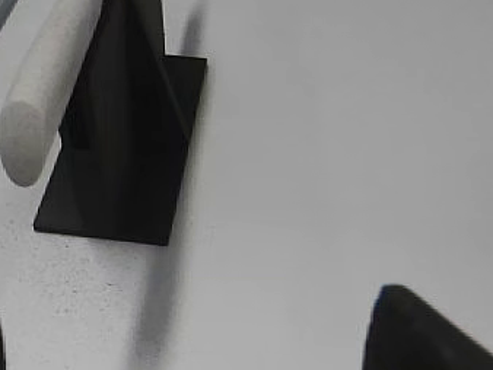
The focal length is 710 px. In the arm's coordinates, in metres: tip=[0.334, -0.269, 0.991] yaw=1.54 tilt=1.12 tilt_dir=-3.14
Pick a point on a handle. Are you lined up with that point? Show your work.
Handle: pixel (48, 63)
Where the gripper would land if it went straight down: below the image
Error right in the image ≈ -0.055 m
Error up in the image ≈ 0.157 m
Image right, in the arm's axes = (cos(yaw), sin(yaw)) = (cos(1.54), sin(1.54)) = (0.031, 1.000)
Image up, in the arm's axes = (-sin(yaw), cos(yaw)) = (-1.000, 0.031)
Move = error right · image right + error up · image up = -0.055 · (0.031, 1.000) + 0.157 · (-1.000, 0.031) = (-0.159, -0.050) m
Goal = tip + move = (0.334, -0.269) + (-0.159, -0.050) = (0.175, -0.319) m
Length of the move = √((-0.159)² + (-0.050)²) = 0.167 m
Lined up (within 0.02 m)? 0.167 ≥ 0.02, so no
